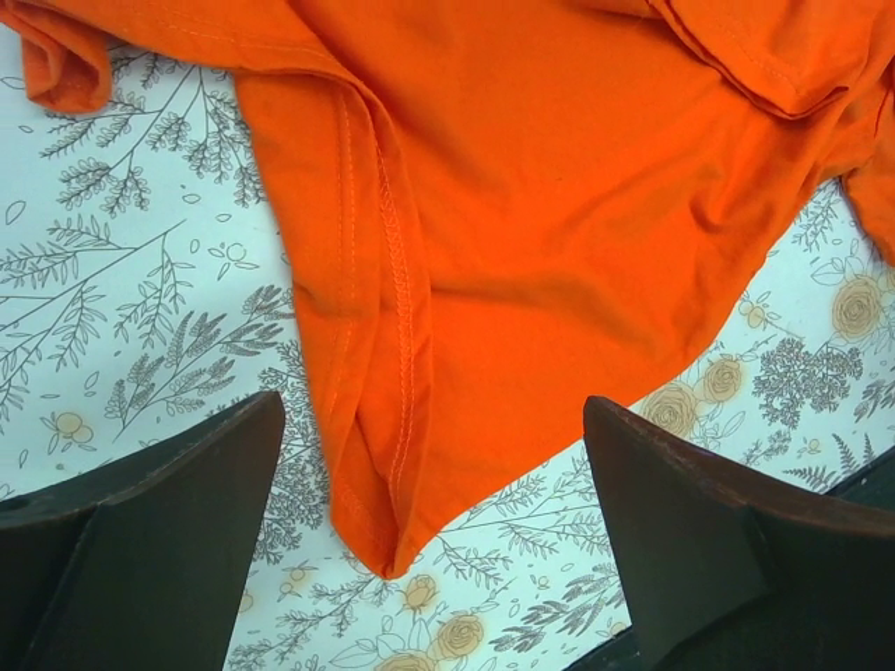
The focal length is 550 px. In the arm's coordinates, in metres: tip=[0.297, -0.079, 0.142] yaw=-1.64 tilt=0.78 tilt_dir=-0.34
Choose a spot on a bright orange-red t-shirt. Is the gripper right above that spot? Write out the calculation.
Bright orange-red t-shirt: at (533, 196)
Spot straight below the gripper: (372, 349)
Error right in the image ≈ 0.083 m
Error up in the image ≈ 0.074 m
Image right, in the arm's axes = (cos(yaw), sin(yaw)) = (cos(-1.64), sin(-1.64)) = (-0.069, -0.998)
Image up, in the arm's axes = (-sin(yaw), cos(yaw)) = (0.998, -0.069)
Move = error right × image right + error up × image up = 0.083 × (-0.069, -0.998) + 0.074 × (0.998, -0.069) = (0.068, -0.088) m
Goal = tip + move = (0.297, -0.079) + (0.068, -0.088) = (0.365, -0.167) m
Distance to move = √(0.068² + (-0.088)²) = 0.111 m
Lined up (within 0.02 m)? 0.111 ≥ 0.02, so no
